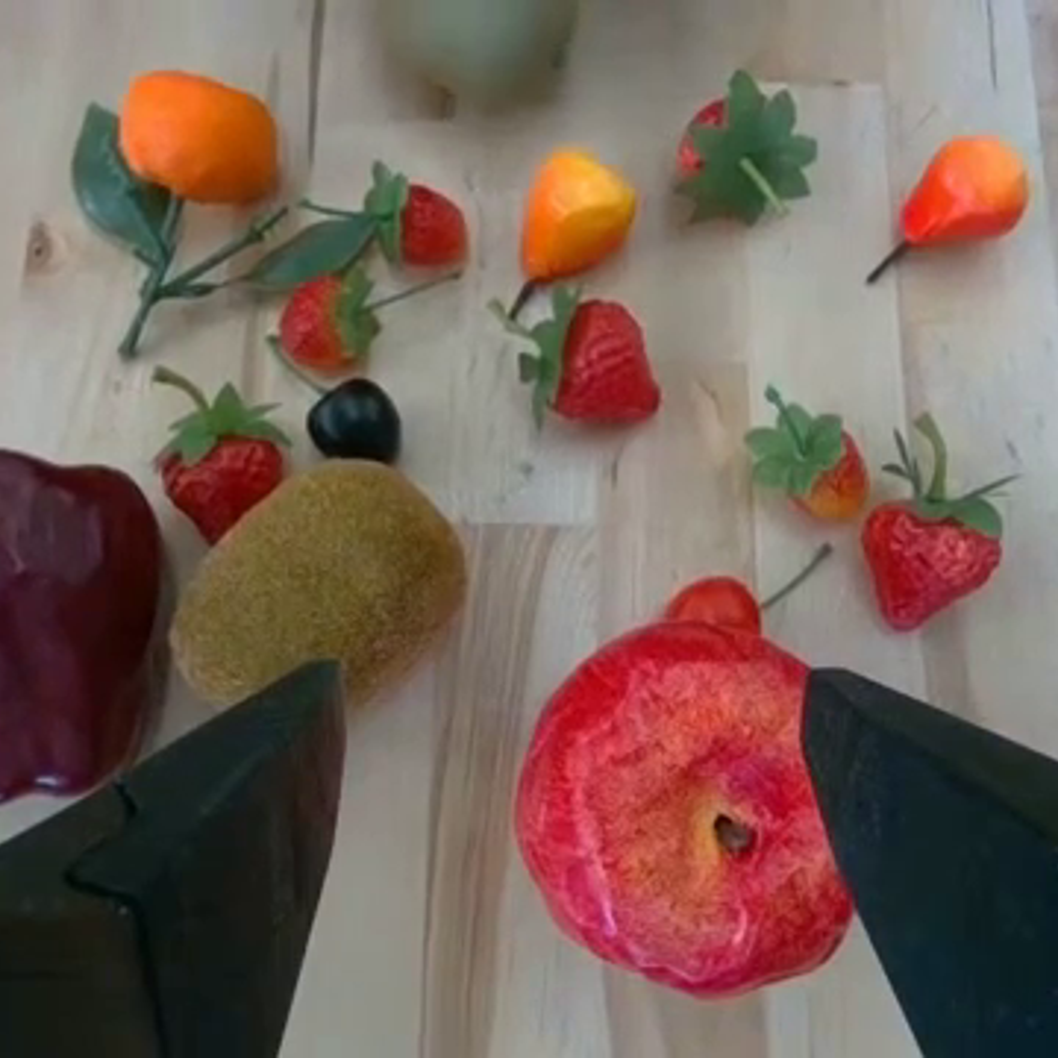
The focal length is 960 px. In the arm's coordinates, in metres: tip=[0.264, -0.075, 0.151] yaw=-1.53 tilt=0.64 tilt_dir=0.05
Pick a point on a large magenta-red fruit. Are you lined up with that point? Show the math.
Large magenta-red fruit: pixel (683, 794)
Spot straight below the gripper: (545, 758)
Gap right in the picture: about 0.027 m
Gap up in the picture: about -0.008 m
Picture right, in the arm's axes = (cos(yaw), sin(yaw)) = (cos(-1.53), sin(-1.53)) = (0.041, -0.999)
Picture up, in the arm's axes = (-sin(yaw), cos(yaw)) = (0.999, 0.041)
Move = gap right * picture right + gap up * picture up = 0.027 * (0.041, -0.999) + (-0.008) * (0.999, 0.041) = (-0.007, -0.027) m
Target = tip + move = (0.264, -0.075) + (-0.007, -0.027) = (0.257, -0.102) m
Length of the move = sqrt((-0.007)^2 + (-0.027)^2) = 0.028 m
Lined up (within 0.02 m)? 0.028 >= 0.02, so no
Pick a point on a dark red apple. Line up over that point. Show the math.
Dark red apple: pixel (13, 618)
Spot straight below the gripper: (545, 758)
Gap right in the picture: about -0.115 m
Gap up in the picture: about 0.031 m
Picture right, in the arm's axes = (cos(yaw), sin(yaw)) = (cos(-1.53), sin(-1.53)) = (0.041, -0.999)
Picture up, in the arm's axes = (-sin(yaw), cos(yaw)) = (0.999, 0.041)
Move = gap right * picture right + gap up * picture up = -0.115 * (0.041, -0.999) + 0.031 * (0.999, 0.041) = (0.026, 0.116) m
Target = tip + move = (0.264, -0.075) + (0.026, 0.116) = (0.290, 0.041) m
Length of the move = sqrt(0.026^2 + 0.116^2) = 0.119 m
Lined up already (within 0.02 m)? 0.119 >= 0.02, so no
